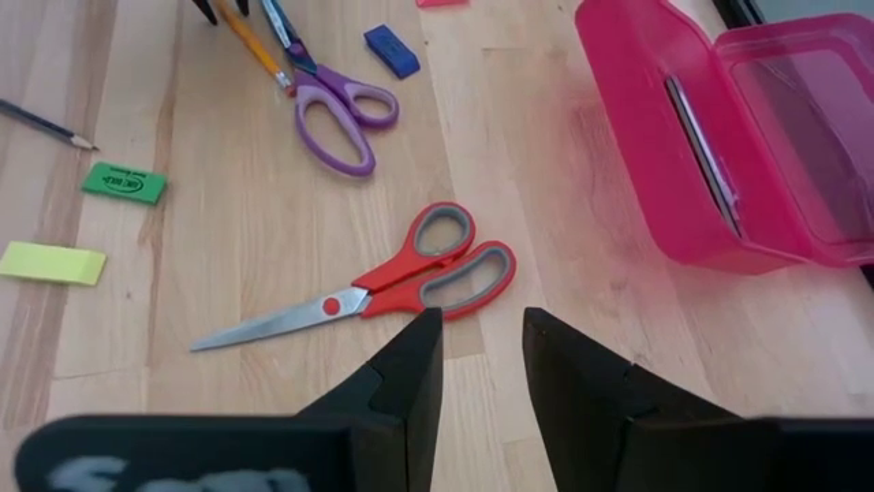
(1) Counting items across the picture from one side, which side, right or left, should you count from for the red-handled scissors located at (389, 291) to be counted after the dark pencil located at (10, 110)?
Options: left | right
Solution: left
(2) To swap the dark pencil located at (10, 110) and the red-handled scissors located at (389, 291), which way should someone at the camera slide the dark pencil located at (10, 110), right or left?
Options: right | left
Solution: right
